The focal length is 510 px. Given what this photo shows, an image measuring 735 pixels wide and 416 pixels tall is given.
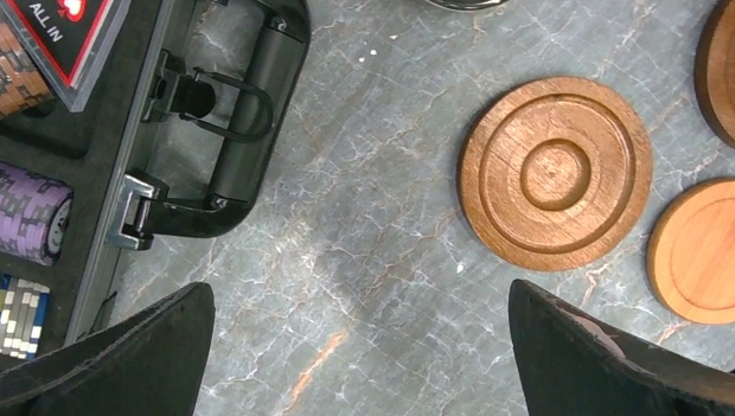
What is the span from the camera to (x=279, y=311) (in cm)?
30.3

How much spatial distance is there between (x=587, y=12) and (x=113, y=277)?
11.63 inches

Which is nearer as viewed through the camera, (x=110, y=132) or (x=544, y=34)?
(x=110, y=132)

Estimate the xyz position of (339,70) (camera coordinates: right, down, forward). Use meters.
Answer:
(-0.015, -0.074, 0.281)

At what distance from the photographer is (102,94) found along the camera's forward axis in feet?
0.764

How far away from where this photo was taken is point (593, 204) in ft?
0.963

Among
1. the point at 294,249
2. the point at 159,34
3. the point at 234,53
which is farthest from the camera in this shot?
the point at 294,249

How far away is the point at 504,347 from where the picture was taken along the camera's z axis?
1.033ft

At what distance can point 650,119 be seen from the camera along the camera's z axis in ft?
0.967

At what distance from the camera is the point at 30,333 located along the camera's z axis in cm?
23.1

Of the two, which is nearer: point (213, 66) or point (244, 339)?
point (213, 66)

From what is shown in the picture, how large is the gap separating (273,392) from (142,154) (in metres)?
0.162

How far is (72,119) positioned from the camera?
0.238 metres

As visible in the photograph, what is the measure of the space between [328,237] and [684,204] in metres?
0.208

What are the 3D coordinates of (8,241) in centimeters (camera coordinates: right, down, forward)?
(-15.7, 1.5, 22.1)

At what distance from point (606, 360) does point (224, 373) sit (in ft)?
0.872

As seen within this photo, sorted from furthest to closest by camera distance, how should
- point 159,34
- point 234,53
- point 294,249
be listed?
1. point 294,249
2. point 234,53
3. point 159,34

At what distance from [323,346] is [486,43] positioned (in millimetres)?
198

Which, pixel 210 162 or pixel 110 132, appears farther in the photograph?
pixel 210 162

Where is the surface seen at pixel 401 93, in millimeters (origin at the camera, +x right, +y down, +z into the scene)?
(18, -63, 285)

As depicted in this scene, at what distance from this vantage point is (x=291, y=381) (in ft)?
1.021

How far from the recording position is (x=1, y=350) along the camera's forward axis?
0.770ft

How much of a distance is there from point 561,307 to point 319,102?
199 mm
